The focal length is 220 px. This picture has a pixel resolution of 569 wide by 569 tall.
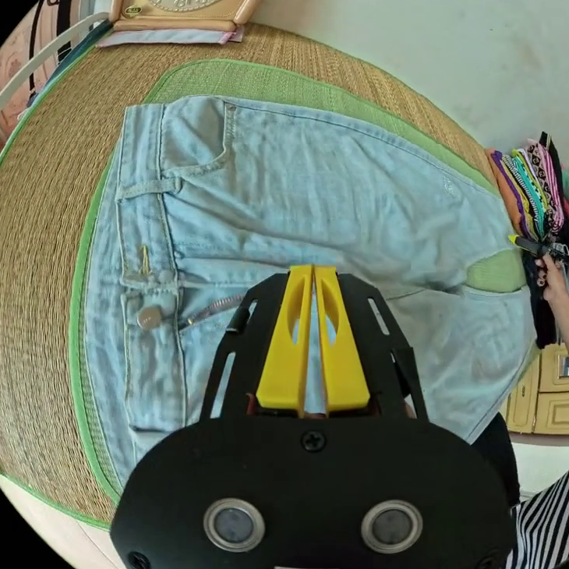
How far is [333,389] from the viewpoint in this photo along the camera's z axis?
64mm

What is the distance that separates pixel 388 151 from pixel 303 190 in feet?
0.717

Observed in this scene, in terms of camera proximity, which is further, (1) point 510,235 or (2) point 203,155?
(1) point 510,235

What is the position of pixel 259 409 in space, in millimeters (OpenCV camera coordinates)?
(-9, 40, 64)

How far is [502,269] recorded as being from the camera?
16.67 inches

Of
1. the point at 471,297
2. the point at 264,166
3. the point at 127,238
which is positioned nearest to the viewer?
the point at 127,238

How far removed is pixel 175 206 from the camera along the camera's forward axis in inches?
7.65

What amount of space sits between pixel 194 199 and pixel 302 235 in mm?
120

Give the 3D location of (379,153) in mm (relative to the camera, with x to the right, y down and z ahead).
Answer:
(160, -227, 317)

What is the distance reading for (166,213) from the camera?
19.3 cm

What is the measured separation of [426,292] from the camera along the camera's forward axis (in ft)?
0.839

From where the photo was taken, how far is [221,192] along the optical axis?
210 millimetres

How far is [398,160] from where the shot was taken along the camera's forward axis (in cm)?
33.1

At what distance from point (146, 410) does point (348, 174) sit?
14.19 inches

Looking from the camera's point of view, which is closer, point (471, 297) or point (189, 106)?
point (189, 106)

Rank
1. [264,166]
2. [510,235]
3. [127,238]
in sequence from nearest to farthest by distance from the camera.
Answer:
[127,238]
[264,166]
[510,235]

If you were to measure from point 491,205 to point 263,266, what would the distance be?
788 millimetres

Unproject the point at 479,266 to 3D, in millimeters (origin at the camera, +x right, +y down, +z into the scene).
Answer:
(436, -36, 369)

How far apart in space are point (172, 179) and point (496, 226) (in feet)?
2.716

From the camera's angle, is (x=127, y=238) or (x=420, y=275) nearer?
(x=127, y=238)

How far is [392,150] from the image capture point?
0.331 metres

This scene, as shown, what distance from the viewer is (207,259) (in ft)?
0.639

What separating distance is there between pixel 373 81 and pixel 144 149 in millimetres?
599
